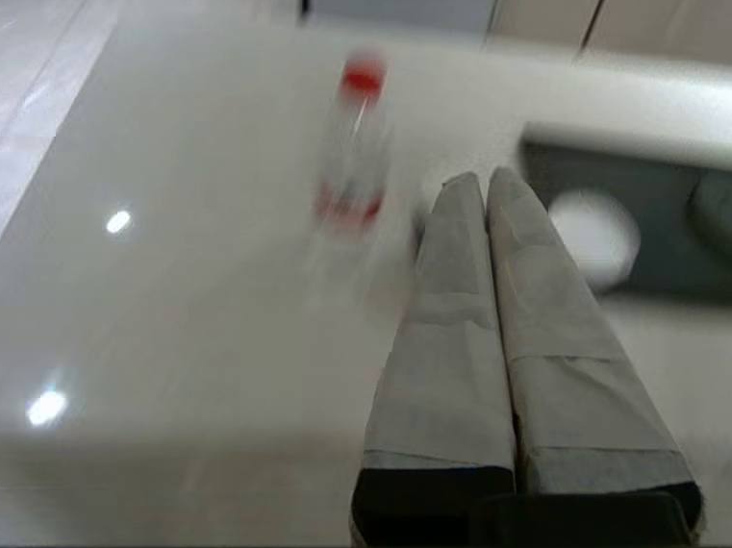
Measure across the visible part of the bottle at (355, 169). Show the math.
Physical size ≈ 5.5 cm
Edges: (320, 165), (386, 174)
Apparent size = √((386 - 320)² + (174 - 165)²) = 67 px
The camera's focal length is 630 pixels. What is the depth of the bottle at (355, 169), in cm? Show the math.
Depth = focal length × physical size / apparent size = 630 × 5.5 / 67 = 51.7 cm
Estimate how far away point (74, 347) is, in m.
0.498
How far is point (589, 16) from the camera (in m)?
2.126
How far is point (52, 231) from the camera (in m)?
0.565
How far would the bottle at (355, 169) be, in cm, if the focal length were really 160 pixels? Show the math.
Depth = focal length × physical size / apparent size = 160 × 5.5 / 67 = 13.1 cm
